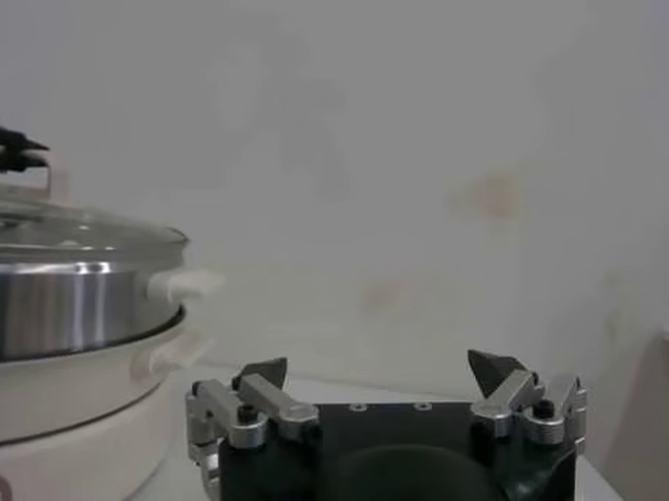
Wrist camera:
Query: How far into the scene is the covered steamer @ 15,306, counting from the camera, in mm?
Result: 291
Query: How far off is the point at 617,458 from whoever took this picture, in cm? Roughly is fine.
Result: 70
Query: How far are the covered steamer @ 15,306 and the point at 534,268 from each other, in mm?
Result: 640
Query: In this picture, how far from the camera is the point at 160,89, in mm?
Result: 721
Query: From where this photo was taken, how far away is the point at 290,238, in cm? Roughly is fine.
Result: 71
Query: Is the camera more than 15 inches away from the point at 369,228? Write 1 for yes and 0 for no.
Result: 1
